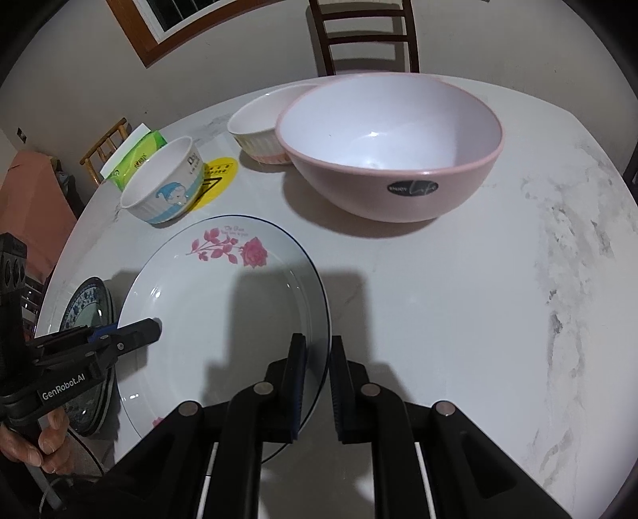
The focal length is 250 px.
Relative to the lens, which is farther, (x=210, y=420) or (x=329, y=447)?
(x=329, y=447)

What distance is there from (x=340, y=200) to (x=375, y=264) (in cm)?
5.4

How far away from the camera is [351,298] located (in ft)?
0.531

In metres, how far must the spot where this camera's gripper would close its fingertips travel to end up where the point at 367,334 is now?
0.037

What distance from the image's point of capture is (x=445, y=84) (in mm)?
131

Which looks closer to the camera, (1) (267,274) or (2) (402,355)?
(2) (402,355)

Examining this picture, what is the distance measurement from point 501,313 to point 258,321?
0.545ft

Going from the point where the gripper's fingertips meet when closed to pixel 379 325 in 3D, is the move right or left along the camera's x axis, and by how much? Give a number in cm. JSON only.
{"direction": "right", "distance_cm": 3.9}

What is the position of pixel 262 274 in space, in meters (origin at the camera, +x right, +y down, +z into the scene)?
(-0.036, -0.001, 0.165)

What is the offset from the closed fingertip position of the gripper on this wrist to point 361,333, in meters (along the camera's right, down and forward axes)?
(0.028, -0.001, 0.021)

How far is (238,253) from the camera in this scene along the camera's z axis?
0.563 feet

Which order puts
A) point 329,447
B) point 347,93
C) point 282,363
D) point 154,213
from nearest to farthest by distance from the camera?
point 282,363 < point 329,447 < point 347,93 < point 154,213

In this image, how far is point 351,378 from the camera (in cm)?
8.6

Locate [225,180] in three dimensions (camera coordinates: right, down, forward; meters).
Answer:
(-0.108, -0.115, 0.264)

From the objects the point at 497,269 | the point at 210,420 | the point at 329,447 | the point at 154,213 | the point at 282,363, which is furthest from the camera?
the point at 154,213

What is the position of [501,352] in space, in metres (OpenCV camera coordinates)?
(0.119, 0.049, 0.118)

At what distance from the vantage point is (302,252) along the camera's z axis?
141 mm

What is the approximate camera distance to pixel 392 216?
0.437 ft

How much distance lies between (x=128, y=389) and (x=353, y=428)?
0.556 ft

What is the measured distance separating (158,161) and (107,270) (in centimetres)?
17.3

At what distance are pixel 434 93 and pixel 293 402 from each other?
0.232 meters

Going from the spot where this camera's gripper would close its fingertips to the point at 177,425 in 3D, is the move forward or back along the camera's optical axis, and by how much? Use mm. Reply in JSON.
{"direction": "back", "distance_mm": 73}

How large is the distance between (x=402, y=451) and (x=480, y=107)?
202 mm

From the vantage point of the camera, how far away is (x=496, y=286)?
0.137 m

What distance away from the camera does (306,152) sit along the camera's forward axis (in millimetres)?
163

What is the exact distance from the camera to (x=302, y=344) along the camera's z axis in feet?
0.360

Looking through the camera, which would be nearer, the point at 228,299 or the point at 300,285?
the point at 300,285
